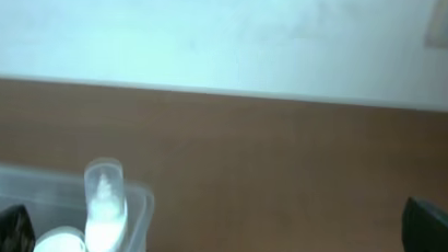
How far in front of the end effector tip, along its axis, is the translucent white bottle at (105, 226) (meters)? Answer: 0.129 meters
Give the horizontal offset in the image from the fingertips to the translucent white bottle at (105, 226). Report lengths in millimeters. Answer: Left 75 millimeters
